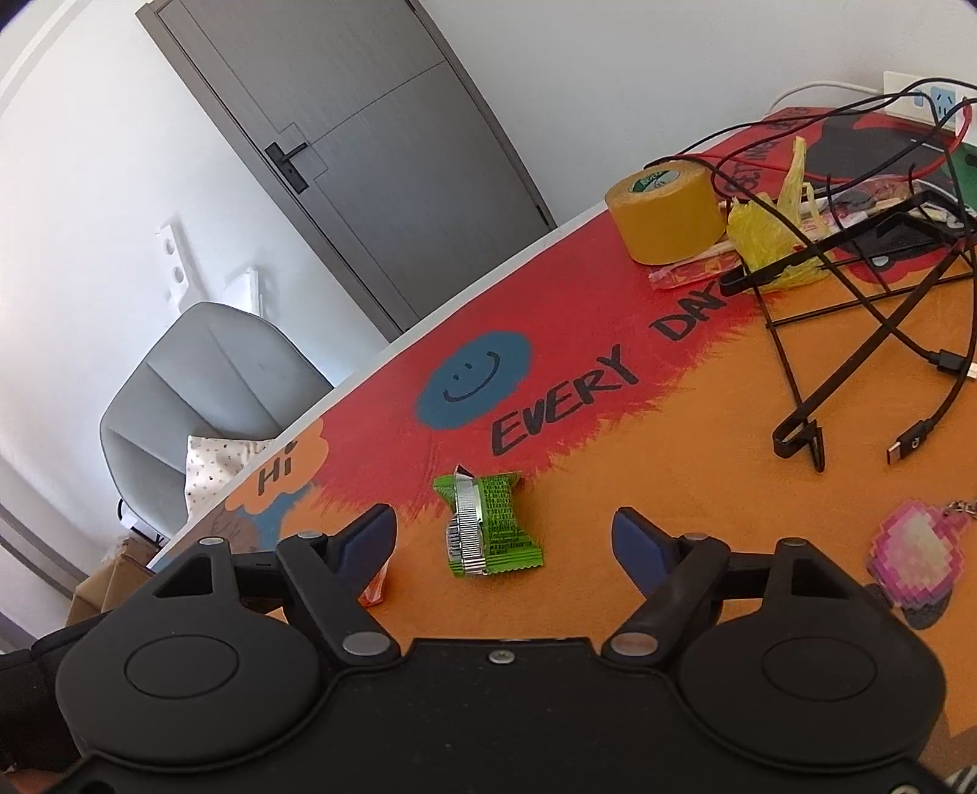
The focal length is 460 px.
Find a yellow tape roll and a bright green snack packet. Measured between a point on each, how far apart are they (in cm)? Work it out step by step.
Yellow tape roll: at (666, 213), depth ≈ 27.2 cm
Bright green snack packet: at (486, 541), depth ≈ 19.7 cm
Offset across the image ≈ 22.1 cm
Depth offset = 27.2 - 19.7 = 7.5 cm
Distance = sqrt(offset across the image^2 + depth offset^2) = sqrt(22.1^2 + 7.5^2) = 23.3 cm
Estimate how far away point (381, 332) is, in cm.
189.2
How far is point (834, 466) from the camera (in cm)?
15.1
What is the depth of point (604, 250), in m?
0.355
